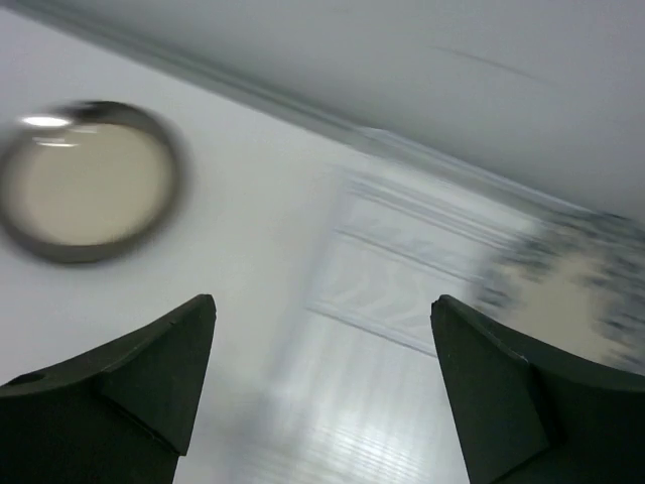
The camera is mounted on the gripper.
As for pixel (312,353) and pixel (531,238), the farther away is pixel (531,238).
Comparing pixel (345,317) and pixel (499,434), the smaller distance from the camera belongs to pixel (499,434).
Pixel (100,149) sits 49.9 centimeters from the camera.
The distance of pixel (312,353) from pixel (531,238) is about 33.6 centimeters.
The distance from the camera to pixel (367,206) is 52.5 centimeters.
